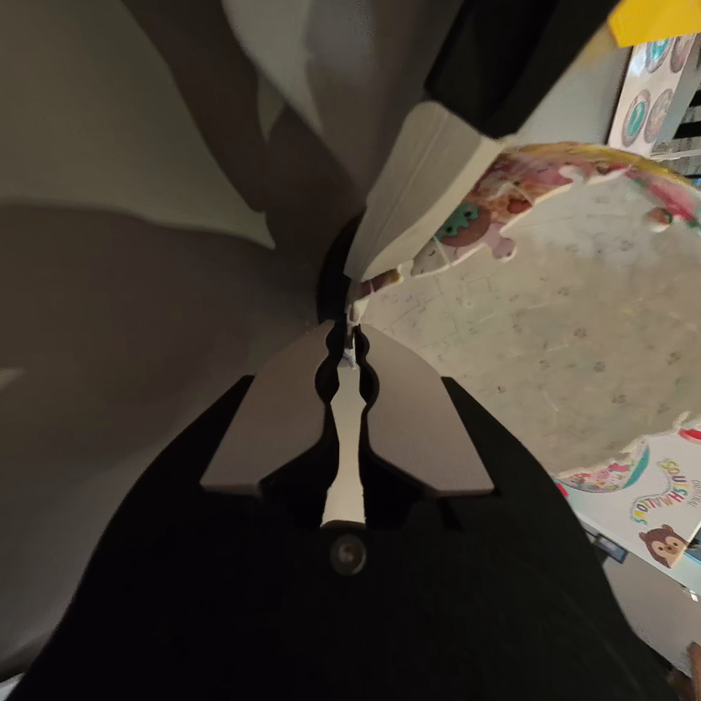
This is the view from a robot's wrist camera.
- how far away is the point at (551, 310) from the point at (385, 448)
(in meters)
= 0.112
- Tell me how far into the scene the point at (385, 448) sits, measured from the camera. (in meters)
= 0.071
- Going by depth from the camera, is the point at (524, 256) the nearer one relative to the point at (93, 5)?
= no
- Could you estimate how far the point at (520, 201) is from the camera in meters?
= 0.076
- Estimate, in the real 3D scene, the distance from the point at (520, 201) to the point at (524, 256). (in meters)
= 0.040
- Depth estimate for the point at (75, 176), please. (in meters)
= 0.083
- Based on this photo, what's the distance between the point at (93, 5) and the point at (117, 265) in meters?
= 0.064
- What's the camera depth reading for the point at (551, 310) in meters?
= 0.134
